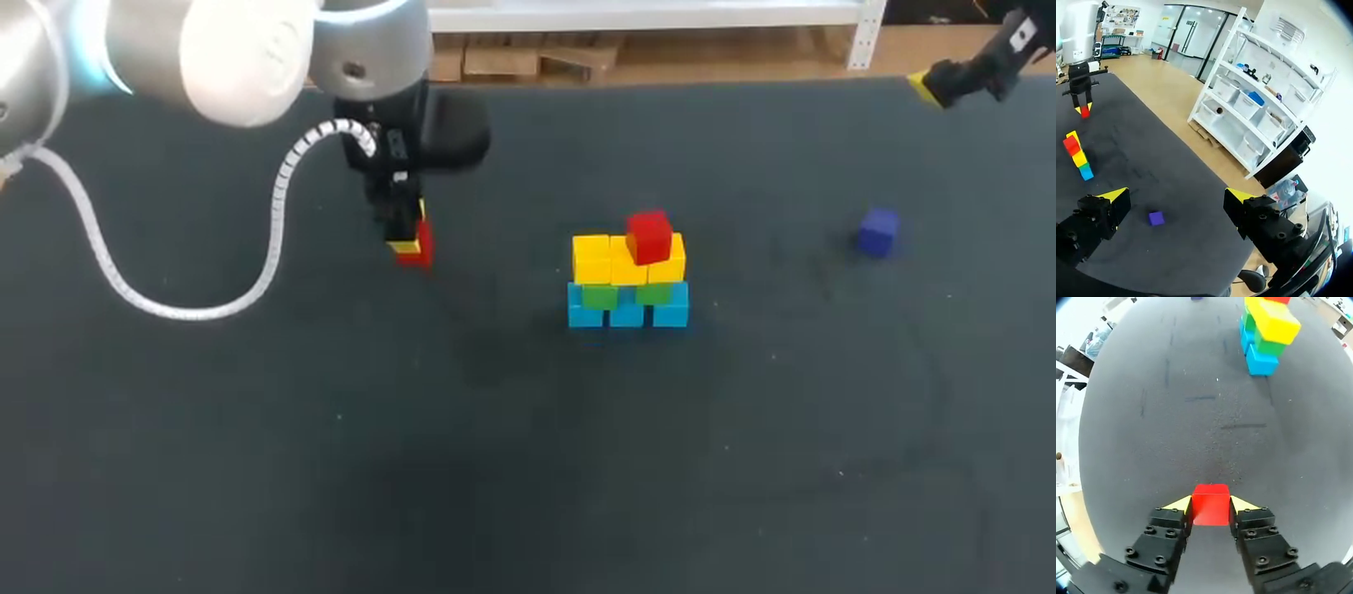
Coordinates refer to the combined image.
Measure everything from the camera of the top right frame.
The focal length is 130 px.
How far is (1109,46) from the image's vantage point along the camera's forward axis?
1701mm

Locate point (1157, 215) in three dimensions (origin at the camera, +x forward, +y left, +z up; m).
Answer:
(0.258, 0.102, -0.156)

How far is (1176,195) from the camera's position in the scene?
34.6 cm

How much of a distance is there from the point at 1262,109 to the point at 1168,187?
4.760ft

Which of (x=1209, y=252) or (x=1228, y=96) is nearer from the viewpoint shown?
(x=1209, y=252)

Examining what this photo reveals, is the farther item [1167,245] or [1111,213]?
[1167,245]

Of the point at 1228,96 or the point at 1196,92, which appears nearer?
the point at 1228,96

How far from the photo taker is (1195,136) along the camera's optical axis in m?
1.645

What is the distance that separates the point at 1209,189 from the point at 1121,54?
3825 mm

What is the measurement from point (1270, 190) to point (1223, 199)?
1.512 metres

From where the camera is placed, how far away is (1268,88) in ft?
3.764

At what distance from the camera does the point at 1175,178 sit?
0.377m

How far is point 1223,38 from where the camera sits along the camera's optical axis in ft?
7.211

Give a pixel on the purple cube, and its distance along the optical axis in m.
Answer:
(1156, 217), 0.253 m

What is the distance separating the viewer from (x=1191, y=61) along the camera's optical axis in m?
2.926

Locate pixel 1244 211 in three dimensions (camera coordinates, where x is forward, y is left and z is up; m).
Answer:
(0.081, -0.029, -0.044)

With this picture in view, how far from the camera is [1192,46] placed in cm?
265.6

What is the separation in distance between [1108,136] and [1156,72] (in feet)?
8.859
